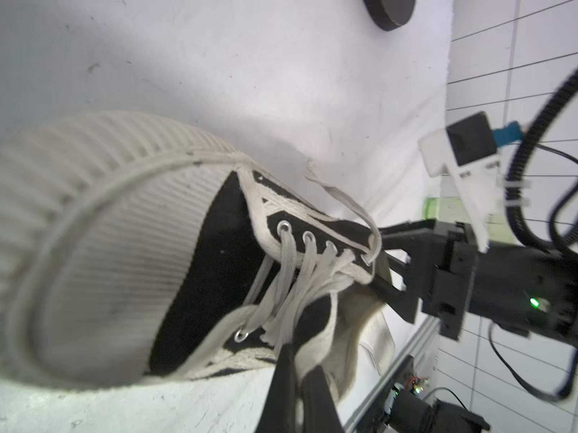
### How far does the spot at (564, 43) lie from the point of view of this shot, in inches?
16.4

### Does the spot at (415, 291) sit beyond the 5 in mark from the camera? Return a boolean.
True

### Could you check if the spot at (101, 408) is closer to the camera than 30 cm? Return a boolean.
True

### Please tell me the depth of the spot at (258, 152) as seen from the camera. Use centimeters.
19.4

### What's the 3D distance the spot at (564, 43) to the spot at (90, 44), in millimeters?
680

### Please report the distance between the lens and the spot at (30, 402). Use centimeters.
12.2

